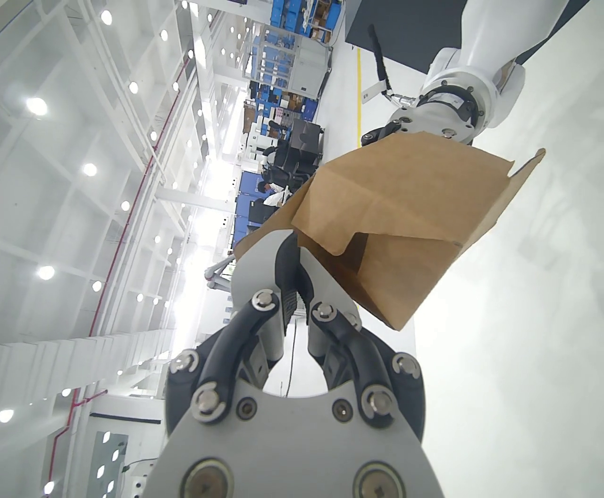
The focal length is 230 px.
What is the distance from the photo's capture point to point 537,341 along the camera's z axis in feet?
1.046

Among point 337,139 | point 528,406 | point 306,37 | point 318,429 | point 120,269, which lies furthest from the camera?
point 120,269

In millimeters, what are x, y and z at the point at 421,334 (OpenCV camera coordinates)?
(315, 206, 551)

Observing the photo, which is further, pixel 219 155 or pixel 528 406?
pixel 219 155

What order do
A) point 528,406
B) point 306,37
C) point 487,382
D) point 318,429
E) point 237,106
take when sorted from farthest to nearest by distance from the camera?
point 237,106
point 306,37
point 487,382
point 528,406
point 318,429

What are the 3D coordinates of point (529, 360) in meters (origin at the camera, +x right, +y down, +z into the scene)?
(0.370, 0.171, 0.323)

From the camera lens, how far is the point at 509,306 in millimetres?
370

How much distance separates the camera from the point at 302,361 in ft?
11.204

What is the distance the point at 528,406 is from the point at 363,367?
454 mm

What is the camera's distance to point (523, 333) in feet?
1.121

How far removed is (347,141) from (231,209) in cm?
605.0

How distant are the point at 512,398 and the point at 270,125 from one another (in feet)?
17.012

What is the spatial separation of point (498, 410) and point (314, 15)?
7636 mm

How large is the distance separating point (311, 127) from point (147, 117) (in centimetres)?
550.0

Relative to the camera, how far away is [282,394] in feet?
14.019

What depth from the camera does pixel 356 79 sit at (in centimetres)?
317.0

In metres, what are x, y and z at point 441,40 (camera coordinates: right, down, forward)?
(0.548, -0.788, 0.767)

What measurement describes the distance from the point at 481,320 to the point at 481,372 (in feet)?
0.309

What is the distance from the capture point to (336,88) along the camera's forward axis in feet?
13.653

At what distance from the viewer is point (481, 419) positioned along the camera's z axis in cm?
37.5

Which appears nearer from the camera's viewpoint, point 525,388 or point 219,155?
point 525,388

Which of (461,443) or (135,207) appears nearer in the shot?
(461,443)

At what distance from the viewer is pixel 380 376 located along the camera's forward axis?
0.248ft
